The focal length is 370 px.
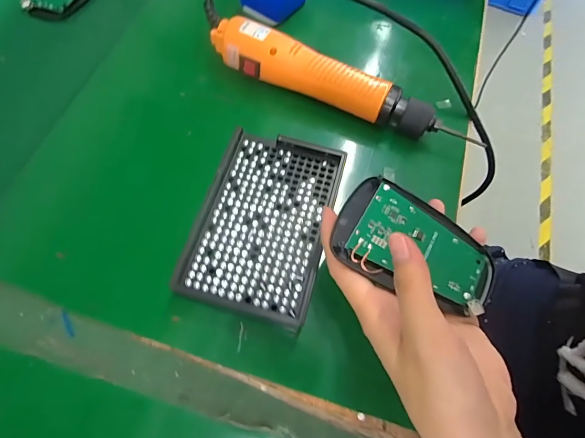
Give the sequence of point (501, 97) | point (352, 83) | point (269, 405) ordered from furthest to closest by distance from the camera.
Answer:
1. point (501, 97)
2. point (352, 83)
3. point (269, 405)

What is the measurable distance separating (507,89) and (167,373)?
6.167ft

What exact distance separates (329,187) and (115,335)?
18.3cm

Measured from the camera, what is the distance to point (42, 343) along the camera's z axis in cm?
23.9

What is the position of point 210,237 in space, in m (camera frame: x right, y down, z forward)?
(-0.058, 0.013, 0.260)

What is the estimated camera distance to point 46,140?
0.379m

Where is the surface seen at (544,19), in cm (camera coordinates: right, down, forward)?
(109.7, -86.9, 160.7)

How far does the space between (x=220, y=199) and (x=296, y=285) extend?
8.6cm

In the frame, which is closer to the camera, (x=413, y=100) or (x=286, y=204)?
(x=286, y=204)

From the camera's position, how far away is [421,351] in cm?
16.3

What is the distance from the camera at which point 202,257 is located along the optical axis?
25.4cm

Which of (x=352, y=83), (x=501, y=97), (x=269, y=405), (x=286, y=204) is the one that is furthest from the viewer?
(x=501, y=97)

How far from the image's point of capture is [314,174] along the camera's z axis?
0.939 ft

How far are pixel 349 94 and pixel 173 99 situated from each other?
0.209 m

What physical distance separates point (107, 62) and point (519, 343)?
49.4 centimetres

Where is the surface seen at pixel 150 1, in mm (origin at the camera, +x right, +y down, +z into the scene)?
(-157, -240, 403)

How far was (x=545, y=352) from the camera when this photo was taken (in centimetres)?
32.8

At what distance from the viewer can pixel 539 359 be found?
0.326 m

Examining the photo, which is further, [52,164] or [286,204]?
[52,164]

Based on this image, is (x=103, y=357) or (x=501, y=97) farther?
(x=501, y=97)

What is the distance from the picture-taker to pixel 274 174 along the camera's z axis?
0.931 feet

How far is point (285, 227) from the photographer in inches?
10.47
